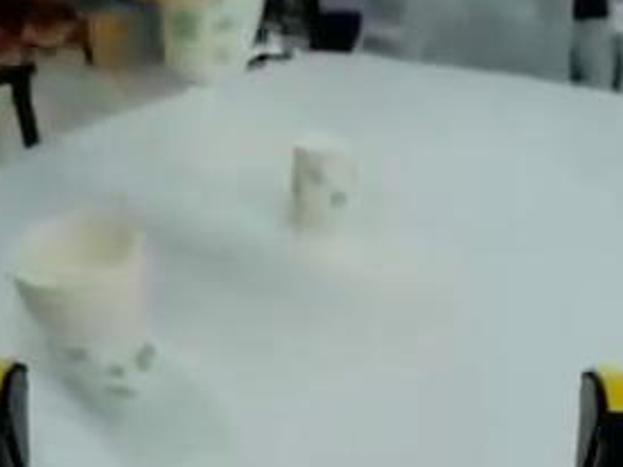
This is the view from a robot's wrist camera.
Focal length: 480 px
- Which one is farther, camera-wise: pixel <369, 256> or the desk at <499, 292>?
- Pixel <369, 256>
- Between the desk at <499, 292> and pixel <55, 77>, how far is it?
- 229.3 in
- Do you think pixel <411, 66> or pixel <452, 141> is closer to the camera?
- Pixel <452, 141>
